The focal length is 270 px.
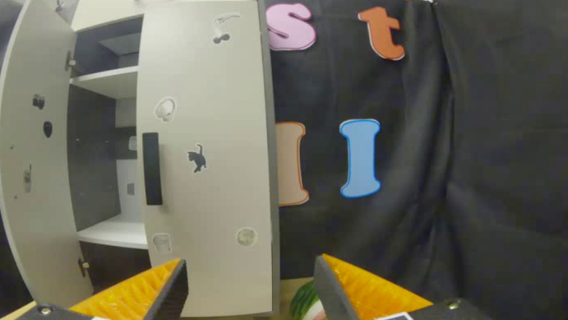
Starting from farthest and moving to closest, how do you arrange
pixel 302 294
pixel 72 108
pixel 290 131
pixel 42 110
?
pixel 290 131 > pixel 302 294 > pixel 72 108 > pixel 42 110

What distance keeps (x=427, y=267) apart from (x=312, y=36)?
1230 millimetres

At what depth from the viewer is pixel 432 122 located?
0.933 meters

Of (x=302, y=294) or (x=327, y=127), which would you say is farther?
(x=327, y=127)

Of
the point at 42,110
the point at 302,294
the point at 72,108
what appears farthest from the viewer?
the point at 302,294

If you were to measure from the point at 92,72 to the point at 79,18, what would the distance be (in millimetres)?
187

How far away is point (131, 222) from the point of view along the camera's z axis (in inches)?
26.02

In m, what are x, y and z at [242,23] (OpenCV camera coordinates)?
(-0.079, -0.333, 0.492)

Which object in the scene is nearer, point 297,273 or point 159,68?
point 159,68

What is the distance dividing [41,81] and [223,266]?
0.596 m

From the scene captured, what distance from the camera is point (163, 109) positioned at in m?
0.474

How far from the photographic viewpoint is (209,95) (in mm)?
488

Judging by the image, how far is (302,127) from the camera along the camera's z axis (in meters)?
0.884

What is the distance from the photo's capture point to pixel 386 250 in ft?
3.221

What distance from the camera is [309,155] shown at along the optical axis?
35.35 inches

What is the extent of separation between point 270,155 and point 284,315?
1.991 feet

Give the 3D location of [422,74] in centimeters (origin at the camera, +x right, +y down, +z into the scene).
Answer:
(58.5, -38.8, 93.5)

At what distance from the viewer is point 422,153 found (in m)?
0.934

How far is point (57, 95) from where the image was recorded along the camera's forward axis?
40.8 cm

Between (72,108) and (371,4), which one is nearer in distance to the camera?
(72,108)

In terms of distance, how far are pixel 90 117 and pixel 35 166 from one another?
267 millimetres

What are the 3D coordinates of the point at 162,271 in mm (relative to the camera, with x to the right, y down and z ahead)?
(-63, 70, 120)

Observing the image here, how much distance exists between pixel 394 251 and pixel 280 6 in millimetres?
1194
